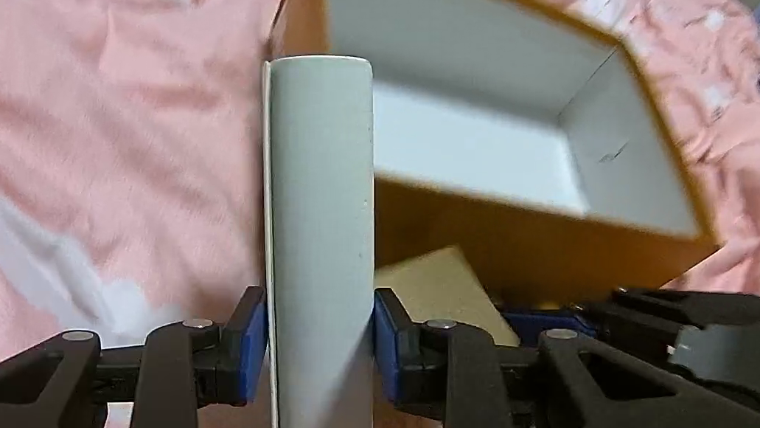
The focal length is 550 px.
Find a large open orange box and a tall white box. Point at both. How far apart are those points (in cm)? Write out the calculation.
Large open orange box: at (530, 223), depth ≈ 26.0 cm
Tall white box: at (333, 212), depth ≈ 12.9 cm
Gap in the image plane ≈ 10.1 cm
Depth gap = 26.0 - 12.9 = 13.1 cm
Straight-line distance = sqrt(gap in the image plane^2 + depth gap^2) = sqrt(10.1^2 + 13.1^2) = 16.5 cm
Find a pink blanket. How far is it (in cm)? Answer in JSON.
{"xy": [14, 61], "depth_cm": 23.1}
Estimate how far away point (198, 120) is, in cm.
33.9
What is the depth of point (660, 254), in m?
0.304
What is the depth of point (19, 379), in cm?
7.7
